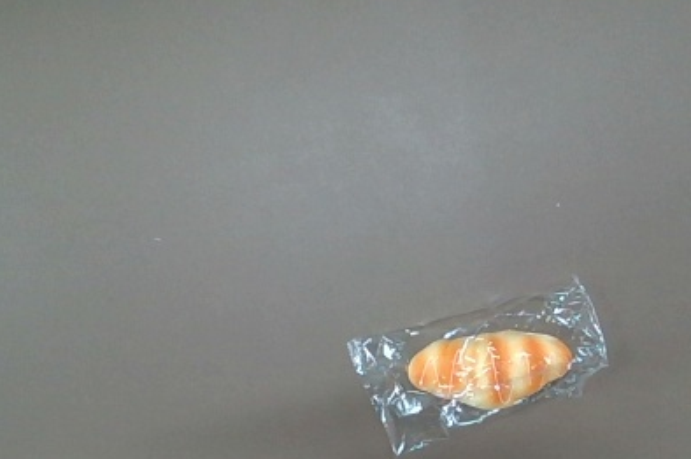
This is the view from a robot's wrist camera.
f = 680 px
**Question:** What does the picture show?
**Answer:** A striped orange and cream bread roll in a clear plastic wrapper lies on a plain grey surface.

**Question:** The wrapped bread roll seen at <486, 367> less wide than 10 cm? True or false?
**Answer:** true

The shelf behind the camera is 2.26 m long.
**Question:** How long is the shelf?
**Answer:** 2.26 m

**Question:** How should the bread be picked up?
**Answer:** Grip it gently around the middle through the wrapper so that it isn't squashed.

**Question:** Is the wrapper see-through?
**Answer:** Yes, it's clear.

